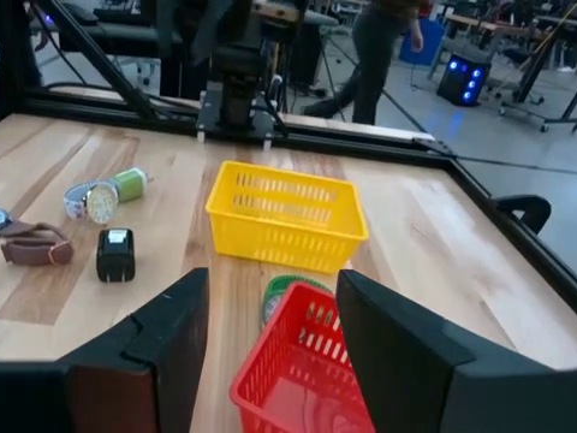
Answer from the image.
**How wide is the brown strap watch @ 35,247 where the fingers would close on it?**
5.6 cm, roughly.

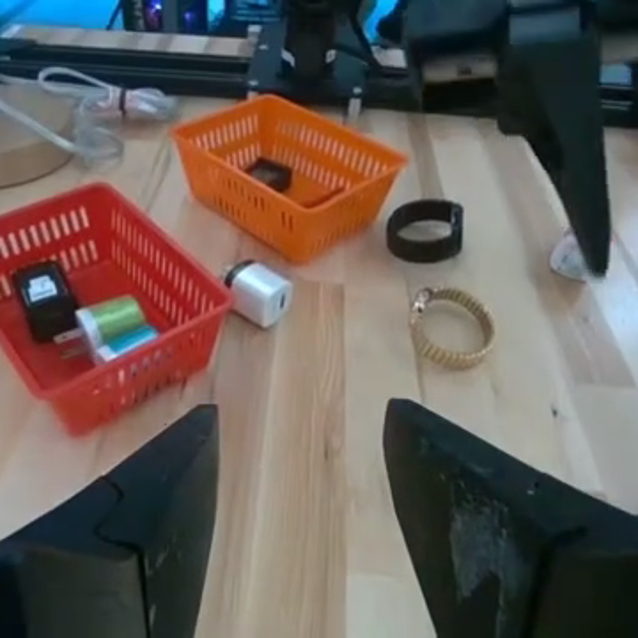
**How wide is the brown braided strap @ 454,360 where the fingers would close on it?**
5.5 cm, roughly.

